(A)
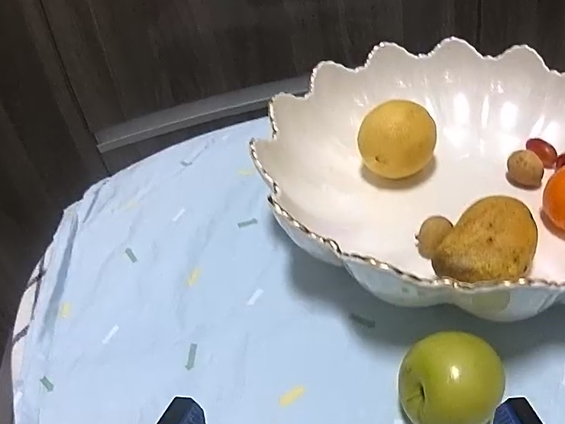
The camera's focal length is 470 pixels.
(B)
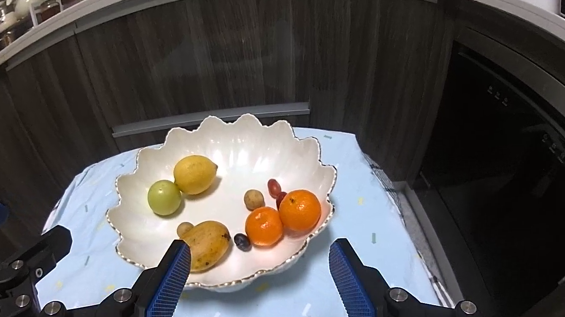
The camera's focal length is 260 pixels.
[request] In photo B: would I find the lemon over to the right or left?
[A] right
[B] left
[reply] [B]
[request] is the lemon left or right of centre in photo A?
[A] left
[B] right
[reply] [B]
